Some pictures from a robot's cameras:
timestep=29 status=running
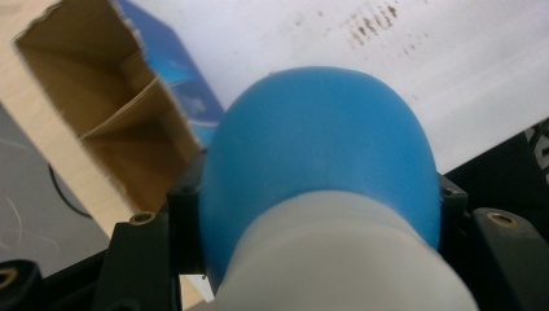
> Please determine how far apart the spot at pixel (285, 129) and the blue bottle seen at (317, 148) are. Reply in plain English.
Looks like 1.1cm.
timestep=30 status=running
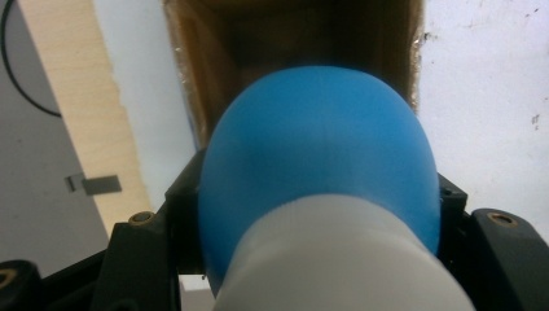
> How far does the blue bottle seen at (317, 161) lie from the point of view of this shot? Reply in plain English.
Its depth is about 7.7cm.
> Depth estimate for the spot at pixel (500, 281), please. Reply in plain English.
About 6.7cm.
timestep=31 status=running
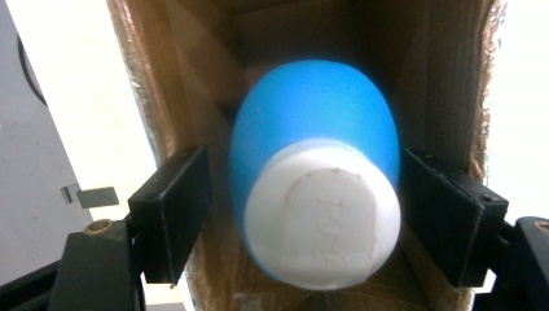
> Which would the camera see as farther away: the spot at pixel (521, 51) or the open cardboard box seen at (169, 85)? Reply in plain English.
The spot at pixel (521, 51) is the farther one.
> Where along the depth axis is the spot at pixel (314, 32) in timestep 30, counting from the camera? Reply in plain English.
It's roughly 26.1cm from the lens.
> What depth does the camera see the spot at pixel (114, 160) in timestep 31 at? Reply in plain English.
Its depth is about 29.2cm.
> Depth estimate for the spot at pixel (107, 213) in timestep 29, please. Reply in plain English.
The spot at pixel (107, 213) in timestep 29 sits about 47.8cm away.
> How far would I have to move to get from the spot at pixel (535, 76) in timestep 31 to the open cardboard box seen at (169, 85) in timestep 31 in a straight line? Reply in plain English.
I'd say 27.6cm.
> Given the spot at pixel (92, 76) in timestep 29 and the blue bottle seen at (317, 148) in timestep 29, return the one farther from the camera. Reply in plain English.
The spot at pixel (92, 76) in timestep 29 lies farther out.
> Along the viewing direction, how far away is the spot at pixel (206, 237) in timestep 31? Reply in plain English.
Approximately 9.5cm.
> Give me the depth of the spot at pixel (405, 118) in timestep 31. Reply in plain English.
Around 12.5cm.
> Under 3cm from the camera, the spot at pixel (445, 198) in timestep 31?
no
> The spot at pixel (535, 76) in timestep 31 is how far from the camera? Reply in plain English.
Close to 22.1cm.
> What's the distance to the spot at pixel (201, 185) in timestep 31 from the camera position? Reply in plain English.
Depth: 8.6cm.
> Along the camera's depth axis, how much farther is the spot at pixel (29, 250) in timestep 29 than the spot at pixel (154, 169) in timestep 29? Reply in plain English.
90.1cm.
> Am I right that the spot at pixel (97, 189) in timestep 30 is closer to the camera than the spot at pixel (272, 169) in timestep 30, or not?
no
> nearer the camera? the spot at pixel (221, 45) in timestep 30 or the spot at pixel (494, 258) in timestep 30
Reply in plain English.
Should be the spot at pixel (494, 258) in timestep 30.
